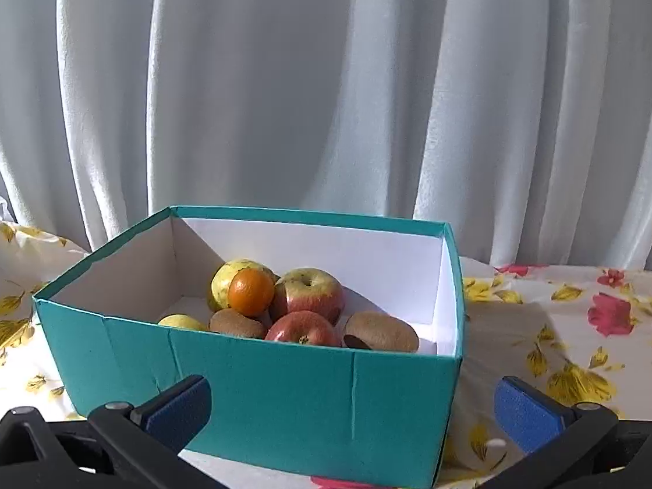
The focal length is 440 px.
The orange at x=250, y=294 — how wide is it in reality, in meters? A rough figure will do. -> 0.04 metres
Can you tell me whether the yellow fruit at x=224, y=276 or the teal box at x=344, y=413 is closer to the camera? -> Should be the teal box.
Camera-to-orange at x=250, y=294 range, in meters? A rough figure will do. -> 0.35 metres from the camera.
